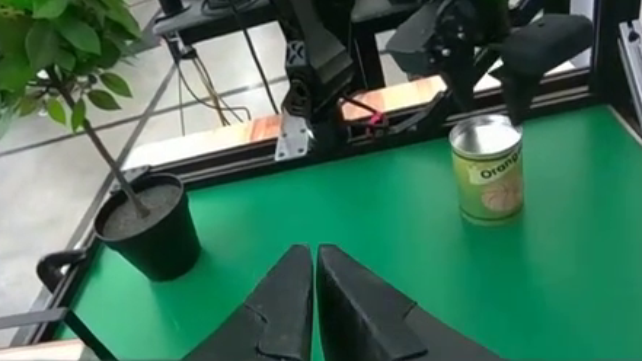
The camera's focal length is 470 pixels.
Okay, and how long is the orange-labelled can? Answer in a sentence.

I'd guess 11.5 centimeters.

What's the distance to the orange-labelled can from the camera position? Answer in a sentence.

It's roughly 47.1 centimeters from the lens.

